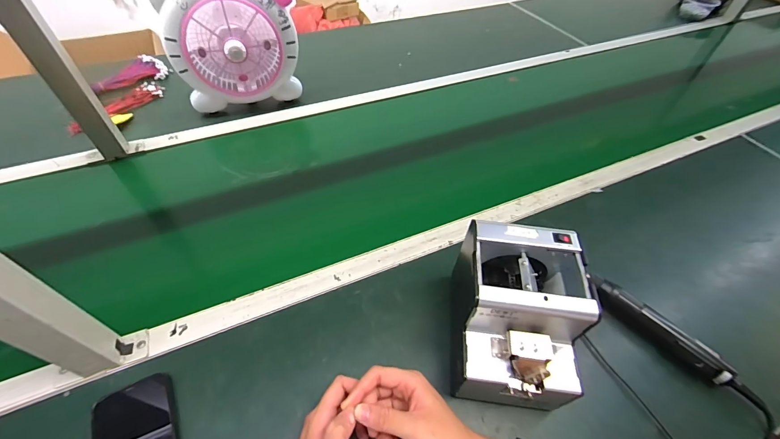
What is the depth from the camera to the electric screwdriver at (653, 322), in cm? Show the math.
Opposite edges: (590, 278), (734, 377)
Physical size across the line of sight ≈ 23.9 cm
Size in the image = √((734 - 590)² + (377 - 278)²) = 175 px
Focal length ≈ 350 px
Distance from the camera = focal length × physical size / size in the image = 350 × 23.9 / 175 = 47.8 cm
